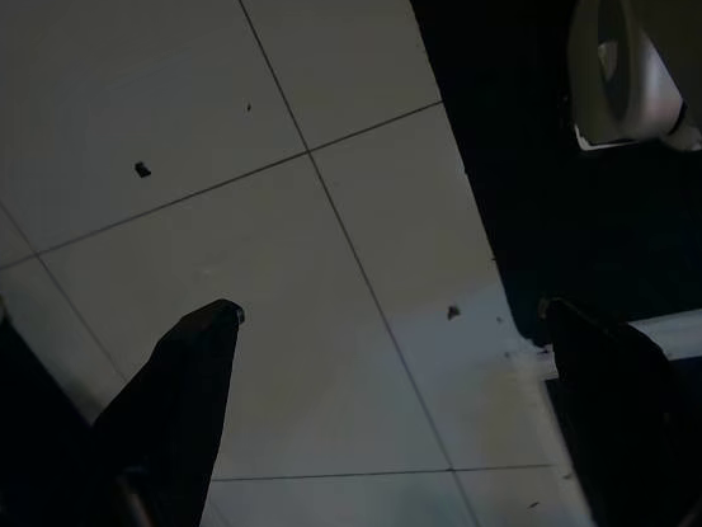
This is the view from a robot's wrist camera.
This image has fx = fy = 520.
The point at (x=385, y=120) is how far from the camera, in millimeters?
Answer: 572
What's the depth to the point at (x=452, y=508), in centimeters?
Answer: 86.8
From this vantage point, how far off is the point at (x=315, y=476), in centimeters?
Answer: 88.4
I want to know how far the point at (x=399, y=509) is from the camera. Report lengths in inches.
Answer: 35.0
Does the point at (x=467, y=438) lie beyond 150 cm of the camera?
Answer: no
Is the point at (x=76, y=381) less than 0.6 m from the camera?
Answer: no
